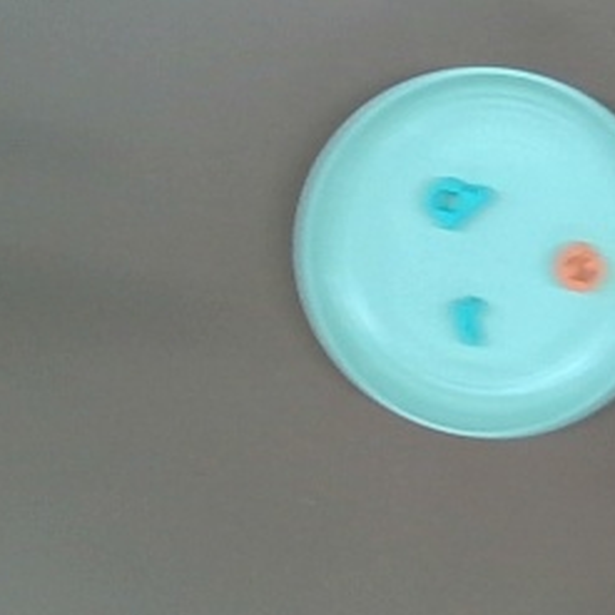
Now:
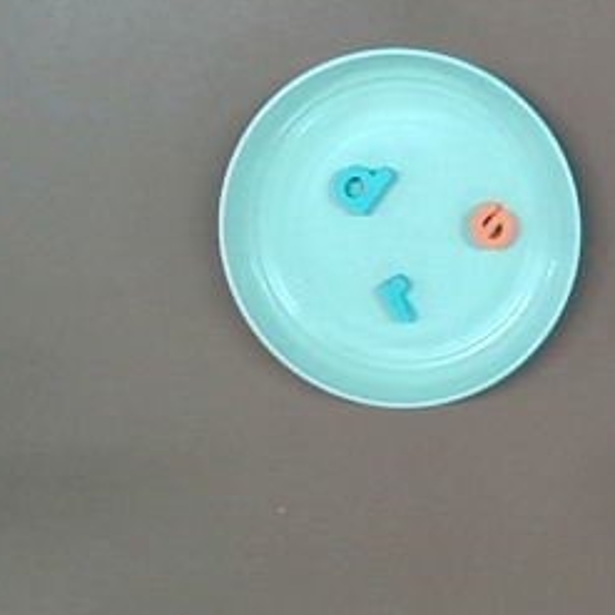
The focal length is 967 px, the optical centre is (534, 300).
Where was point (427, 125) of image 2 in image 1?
[535, 151]
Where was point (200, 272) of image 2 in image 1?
[272, 251]
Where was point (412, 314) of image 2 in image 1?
[481, 339]
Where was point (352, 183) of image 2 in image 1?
[445, 194]
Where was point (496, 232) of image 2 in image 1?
[583, 274]
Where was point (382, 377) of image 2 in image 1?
[436, 395]
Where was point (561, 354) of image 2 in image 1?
out of view
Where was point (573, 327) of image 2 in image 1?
out of view
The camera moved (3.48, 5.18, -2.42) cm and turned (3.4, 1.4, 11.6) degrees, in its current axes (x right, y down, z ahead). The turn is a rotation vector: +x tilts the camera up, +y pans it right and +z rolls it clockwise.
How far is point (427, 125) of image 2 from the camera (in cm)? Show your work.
Same point in image 1: (535, 151)
Lens distortion: small
Without the rotation = (535, 151) rotated by (-3.4, -1.4, -11.6) degrees = (488, 214)
Disparity in y = 214 - 125 = 89 px
Pixels from centre = 214 - 300 = -86 px
Depth = (focal length × move down - pixels from centre × move ahead) / disparity = (967 × 5.18 - (-86) × (-2.42)) / 89 = (5009.06 - 208.12) / 89 = 4800.94 / 89 = 53.9 cm
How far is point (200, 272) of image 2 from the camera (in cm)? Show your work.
Same point in image 1: (272, 251)
Lens distortion: small
Without the rotation = (272, 251) rotated by (-3.4, -1.4, -11.6) degrees = (248, 364)
Disparity in y = 364 - 272 = 92 px
Pixels from centre = 364 - 300 = 64 px
Depth = (focal length × move down - pixels from centre × move ahead) / disparity = (967 × 5.18 - 64 × (-2.42)) / 92 = (5009.06 - (-154.88)) / 92 = 5163.94 / 92 = 56.1 cm
